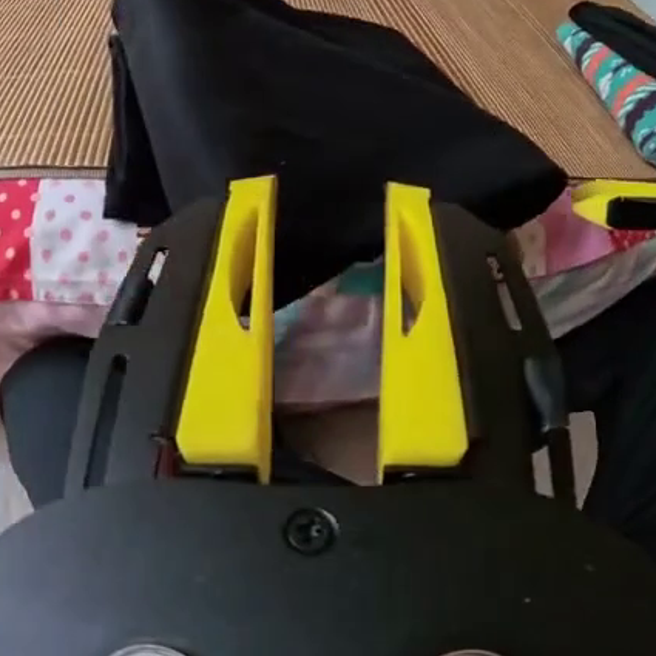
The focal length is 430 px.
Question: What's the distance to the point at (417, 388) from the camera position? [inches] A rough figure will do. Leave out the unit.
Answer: 3

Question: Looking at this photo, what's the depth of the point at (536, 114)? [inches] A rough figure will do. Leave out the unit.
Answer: 18

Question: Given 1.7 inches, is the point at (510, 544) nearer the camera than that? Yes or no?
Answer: No

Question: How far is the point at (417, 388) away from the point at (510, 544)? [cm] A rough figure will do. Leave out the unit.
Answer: 3

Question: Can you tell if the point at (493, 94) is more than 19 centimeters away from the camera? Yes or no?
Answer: Yes

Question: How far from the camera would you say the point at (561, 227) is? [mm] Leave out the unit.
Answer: 365

